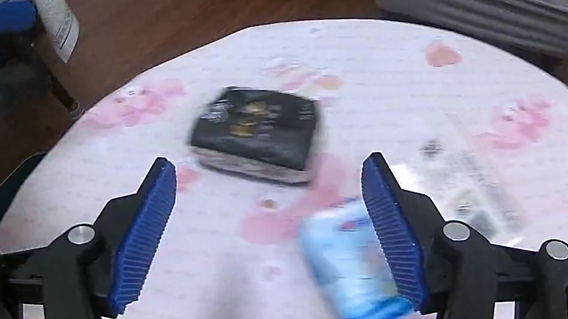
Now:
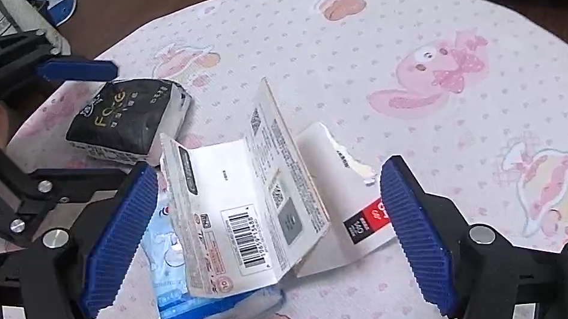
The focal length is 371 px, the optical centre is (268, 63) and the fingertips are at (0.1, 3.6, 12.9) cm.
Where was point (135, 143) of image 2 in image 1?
[290, 158]
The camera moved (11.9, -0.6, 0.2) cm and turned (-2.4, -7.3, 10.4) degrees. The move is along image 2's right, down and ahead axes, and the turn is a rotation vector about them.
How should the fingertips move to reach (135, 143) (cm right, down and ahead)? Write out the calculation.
Match in image 1: (290, 158)
Lens distortion: small
With the camera's turn undone = (290, 158) rotated by (2.4, 7.3, -10.4) degrees = (353, 133)
Shift in x = 353 - 135 = 218 px
Pixels from centre = 353 - 268 = 85 px
Depth = (focal length · move right - pixels from centre · move ahead) / shift = (371 · 11.9 - 85 · 0.2) / 218 = (4414.9 - 17) / 218 = 4397.9 / 218 = 20.2 cm
Right of the camera ≈ -7.7 cm
Down from the camera ≈ 4.6 cm
From the fingertips = (right, down, depth) - fingertips = (-7.7, 4.6, 20.2) - (0.1, 3.6, 12.9) = (-7.8, 1.0, 7.3) cm
Would the fingertips close on that exact spot? no
